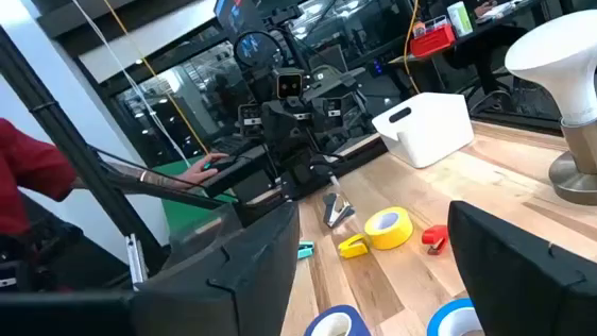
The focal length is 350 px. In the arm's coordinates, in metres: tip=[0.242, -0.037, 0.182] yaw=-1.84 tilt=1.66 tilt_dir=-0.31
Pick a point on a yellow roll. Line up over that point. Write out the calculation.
Yellow roll: at (389, 228)
Where the gripper would land: below the picture
Offset right in the picture ≈ -0.032 m
Offset up in the picture ≈ 0.297 m
Picture right, in the arm's axes = (cos(yaw), sin(yaw)) = (cos(-1.84), sin(-1.84)) = (-0.266, -0.964)
Picture up, in the arm's axes = (-sin(yaw), cos(yaw)) = (0.964, -0.266)
Move = offset right * picture right + offset up * picture up = -0.032 * (-0.266, -0.964) + 0.297 * (0.964, -0.266) = (0.295, -0.048) m
Target = tip + move = (0.242, -0.037) + (0.295, -0.048) = (0.537, -0.085) m
Distance to move = sqrt(0.295^2 + (-0.048)^2) = 0.299 m
Lined up to begin with (within 0.02 m)? 0.299 >= 0.02, so no
